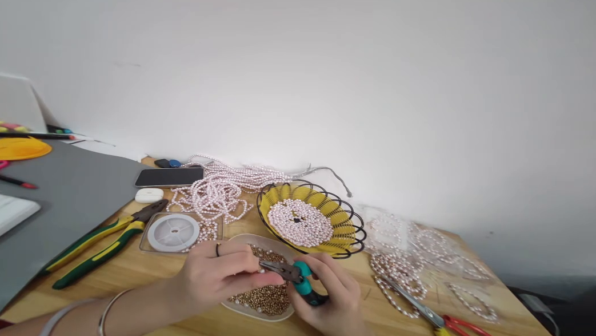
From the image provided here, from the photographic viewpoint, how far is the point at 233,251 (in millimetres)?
159

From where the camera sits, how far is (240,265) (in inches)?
5.72

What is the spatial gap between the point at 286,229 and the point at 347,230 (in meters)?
0.128

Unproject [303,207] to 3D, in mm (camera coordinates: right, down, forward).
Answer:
(11, 122, 430)

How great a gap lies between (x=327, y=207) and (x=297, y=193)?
7.6 centimetres

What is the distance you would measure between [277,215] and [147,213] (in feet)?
0.829

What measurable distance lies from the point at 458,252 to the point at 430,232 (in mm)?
63

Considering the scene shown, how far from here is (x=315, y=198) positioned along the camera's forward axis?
17.90 inches

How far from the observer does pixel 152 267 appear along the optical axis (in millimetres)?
212

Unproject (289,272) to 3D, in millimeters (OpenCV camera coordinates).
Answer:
(-9, 147, 190)

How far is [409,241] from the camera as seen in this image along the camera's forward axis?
0.479m

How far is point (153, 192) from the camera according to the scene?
0.954 feet

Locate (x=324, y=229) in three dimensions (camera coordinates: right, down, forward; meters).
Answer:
(0.049, 0.168, 0.393)

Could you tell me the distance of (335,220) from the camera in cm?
42.0

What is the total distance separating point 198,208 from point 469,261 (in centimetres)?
61.7

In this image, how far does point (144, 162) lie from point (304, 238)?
0.444 meters

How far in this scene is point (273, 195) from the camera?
1.327 ft

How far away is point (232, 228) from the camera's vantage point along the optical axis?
32.2cm
